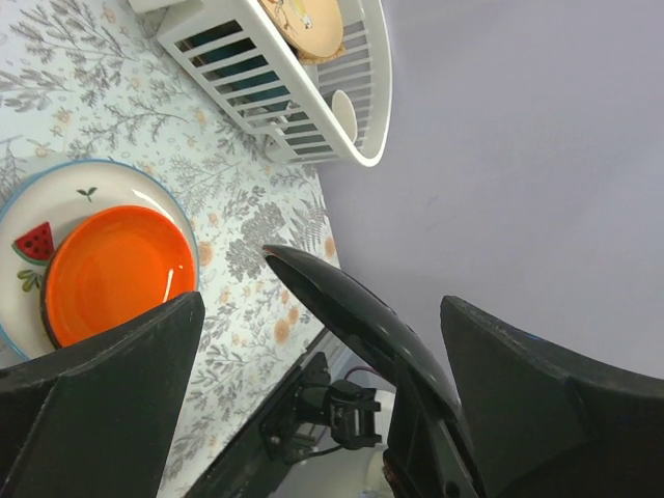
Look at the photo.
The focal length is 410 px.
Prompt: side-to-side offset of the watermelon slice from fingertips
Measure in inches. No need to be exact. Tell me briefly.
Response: Approximately 9 inches left.

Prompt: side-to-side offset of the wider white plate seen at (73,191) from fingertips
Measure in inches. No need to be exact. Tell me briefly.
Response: Approximately 9 inches left.

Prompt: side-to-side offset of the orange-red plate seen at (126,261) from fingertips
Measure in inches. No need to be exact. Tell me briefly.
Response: Approximately 7 inches left.

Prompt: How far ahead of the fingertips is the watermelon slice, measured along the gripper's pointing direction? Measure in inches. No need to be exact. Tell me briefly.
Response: Close to 5 inches.

